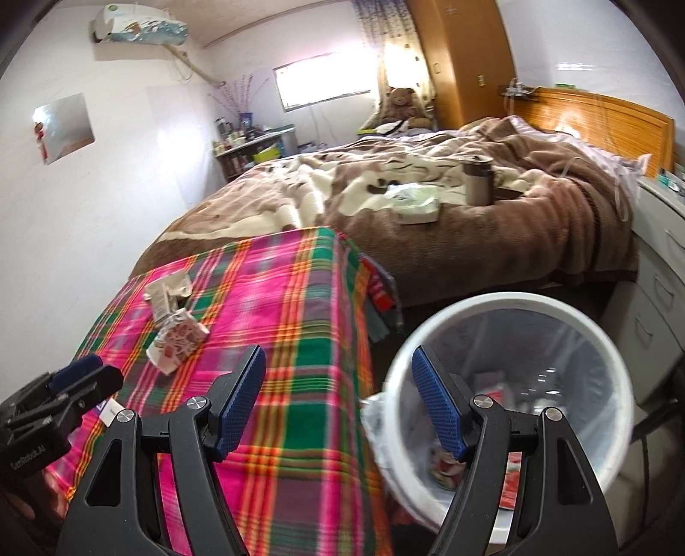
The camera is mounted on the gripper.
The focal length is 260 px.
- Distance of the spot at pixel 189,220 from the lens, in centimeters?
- 82.4 centimeters
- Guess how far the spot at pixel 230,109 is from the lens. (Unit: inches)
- 86.6 inches
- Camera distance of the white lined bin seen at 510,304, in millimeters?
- 237 millimeters
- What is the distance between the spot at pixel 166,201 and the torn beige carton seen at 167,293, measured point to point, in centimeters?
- 168.2 centimeters
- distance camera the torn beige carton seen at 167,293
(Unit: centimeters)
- 34.4 centimeters
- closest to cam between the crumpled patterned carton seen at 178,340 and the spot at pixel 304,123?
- The crumpled patterned carton seen at 178,340
